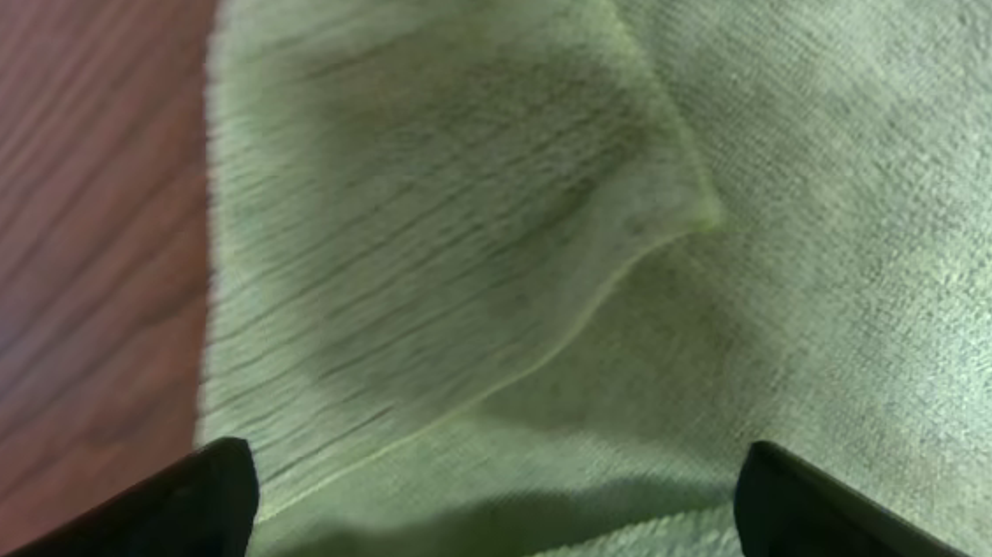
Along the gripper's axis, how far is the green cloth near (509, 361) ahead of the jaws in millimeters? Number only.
37

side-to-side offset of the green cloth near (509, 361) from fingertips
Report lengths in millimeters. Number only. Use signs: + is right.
+5

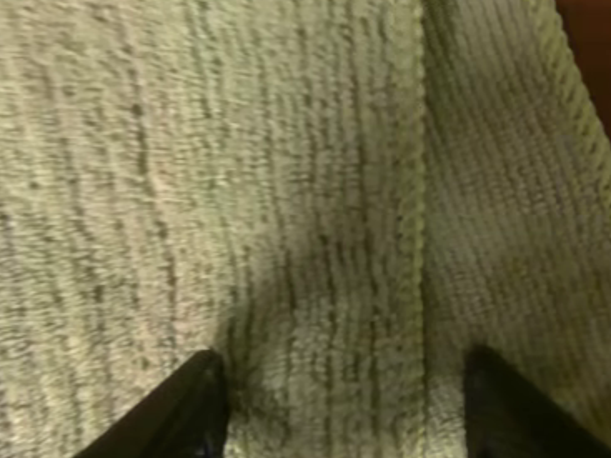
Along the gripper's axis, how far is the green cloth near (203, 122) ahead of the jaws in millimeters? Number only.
13

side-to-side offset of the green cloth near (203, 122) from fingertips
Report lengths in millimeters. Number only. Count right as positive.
-22

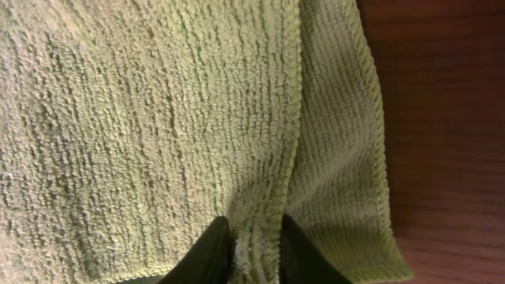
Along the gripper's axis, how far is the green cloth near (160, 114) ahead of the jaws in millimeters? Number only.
21

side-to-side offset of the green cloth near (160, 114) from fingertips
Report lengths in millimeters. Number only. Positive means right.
-34

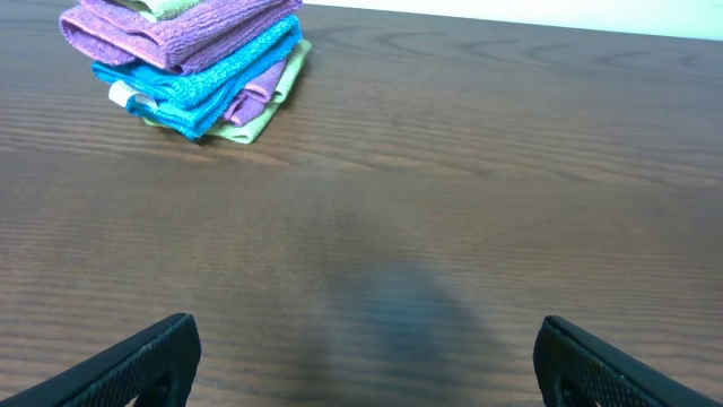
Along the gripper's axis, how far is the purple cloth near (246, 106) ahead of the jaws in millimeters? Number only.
250

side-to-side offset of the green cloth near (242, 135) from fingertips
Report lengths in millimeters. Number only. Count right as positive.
-106

